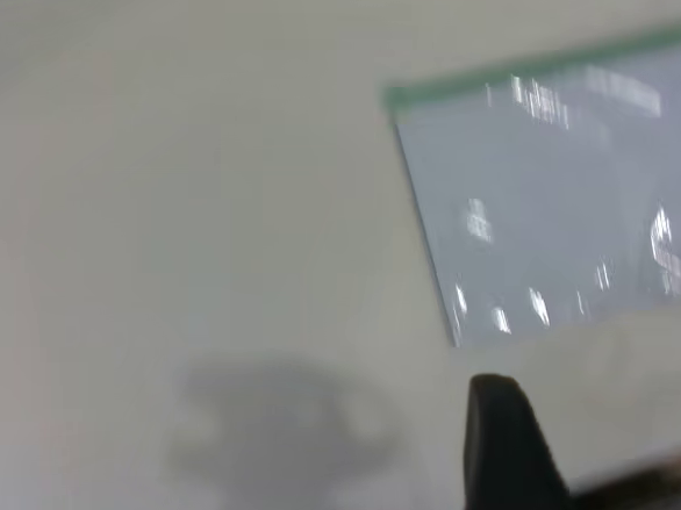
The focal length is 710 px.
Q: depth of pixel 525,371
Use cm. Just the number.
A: 57.9
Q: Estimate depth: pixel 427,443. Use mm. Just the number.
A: 566
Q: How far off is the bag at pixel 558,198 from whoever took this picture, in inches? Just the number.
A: 23.6
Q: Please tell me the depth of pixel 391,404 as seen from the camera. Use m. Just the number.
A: 0.569
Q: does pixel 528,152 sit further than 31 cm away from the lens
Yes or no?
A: Yes.
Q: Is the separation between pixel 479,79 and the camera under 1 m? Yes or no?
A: Yes.
